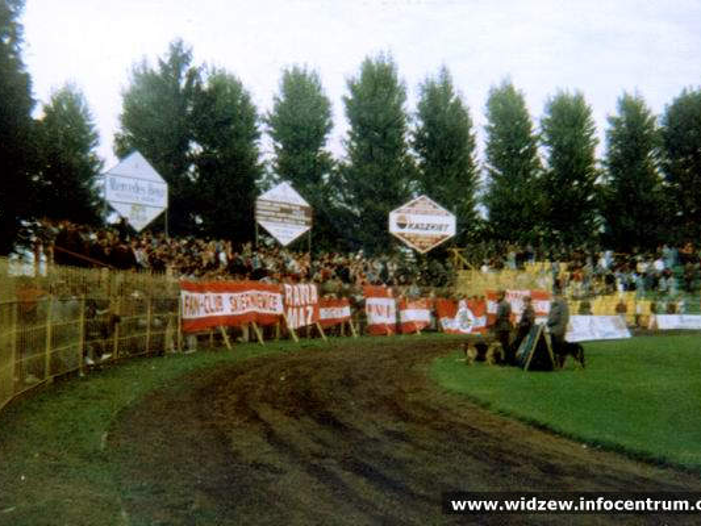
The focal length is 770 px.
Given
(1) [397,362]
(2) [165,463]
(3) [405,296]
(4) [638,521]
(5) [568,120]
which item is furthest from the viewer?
(5) [568,120]

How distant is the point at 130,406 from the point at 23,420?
1717 millimetres

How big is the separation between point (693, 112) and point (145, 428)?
53747 mm

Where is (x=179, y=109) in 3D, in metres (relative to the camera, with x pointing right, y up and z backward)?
(-11.45, 10.27, -51.67)

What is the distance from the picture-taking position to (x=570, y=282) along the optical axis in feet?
135

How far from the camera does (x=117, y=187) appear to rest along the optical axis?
24414 millimetres

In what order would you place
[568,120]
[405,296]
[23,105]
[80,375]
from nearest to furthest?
[80,375]
[23,105]
[405,296]
[568,120]

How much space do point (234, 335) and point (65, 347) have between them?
391 inches

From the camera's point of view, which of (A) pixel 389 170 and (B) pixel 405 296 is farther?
(A) pixel 389 170

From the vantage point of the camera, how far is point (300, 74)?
57.5 m

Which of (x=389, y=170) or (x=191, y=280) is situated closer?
(x=191, y=280)

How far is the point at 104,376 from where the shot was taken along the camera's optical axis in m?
14.9

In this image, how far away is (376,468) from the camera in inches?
305

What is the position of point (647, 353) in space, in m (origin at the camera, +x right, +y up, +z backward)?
(8.72, -2.64, -22.48)

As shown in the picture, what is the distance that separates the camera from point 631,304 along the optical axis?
38.2 m

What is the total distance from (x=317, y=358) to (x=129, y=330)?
4.67 meters

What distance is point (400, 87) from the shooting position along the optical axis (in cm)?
5597

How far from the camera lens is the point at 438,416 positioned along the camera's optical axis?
11.3 metres

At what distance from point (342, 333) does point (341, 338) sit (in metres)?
1.73

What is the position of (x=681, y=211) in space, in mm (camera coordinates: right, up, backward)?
(23971, 3758, -55433)

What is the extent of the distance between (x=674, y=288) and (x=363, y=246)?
20911mm

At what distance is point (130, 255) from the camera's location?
67.4 ft

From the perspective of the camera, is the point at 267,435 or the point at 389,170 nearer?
the point at 267,435
